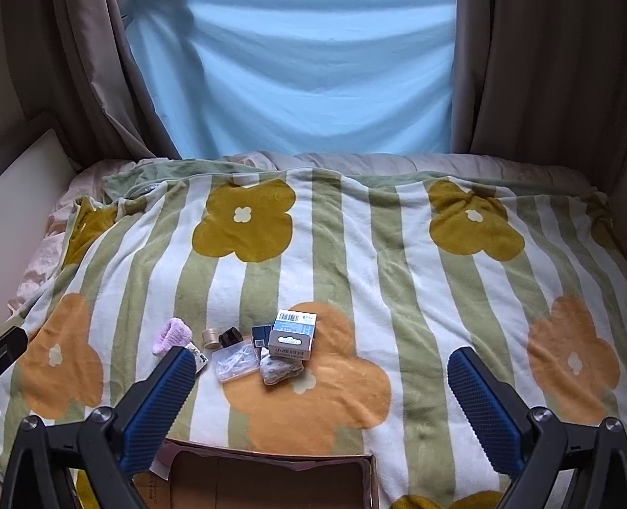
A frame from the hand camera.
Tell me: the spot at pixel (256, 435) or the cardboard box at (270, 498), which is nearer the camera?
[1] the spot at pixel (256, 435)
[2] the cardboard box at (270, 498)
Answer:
2
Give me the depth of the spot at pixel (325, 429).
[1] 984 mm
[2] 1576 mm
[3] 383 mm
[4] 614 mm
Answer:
3
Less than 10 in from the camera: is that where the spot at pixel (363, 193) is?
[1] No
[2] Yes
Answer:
1
